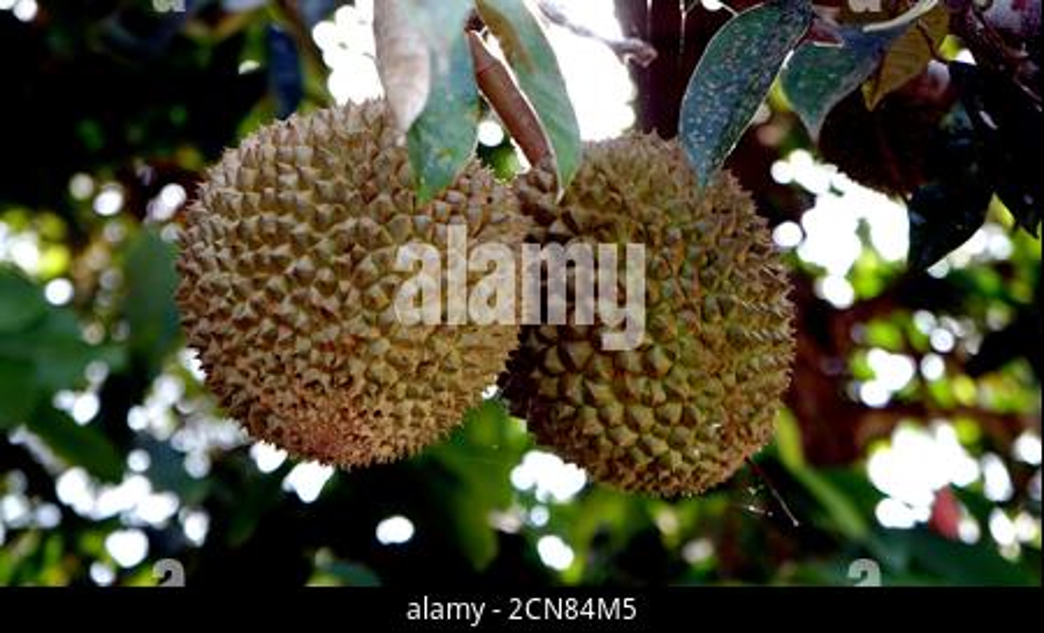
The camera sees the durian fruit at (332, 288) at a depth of 51.8 inches.
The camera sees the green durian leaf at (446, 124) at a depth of 45.7 inches.
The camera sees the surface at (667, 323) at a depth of 55.2 inches.
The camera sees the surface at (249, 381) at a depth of 53.1 inches.
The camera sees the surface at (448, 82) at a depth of 45.4 inches.
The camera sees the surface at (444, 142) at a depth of 45.7 inches.
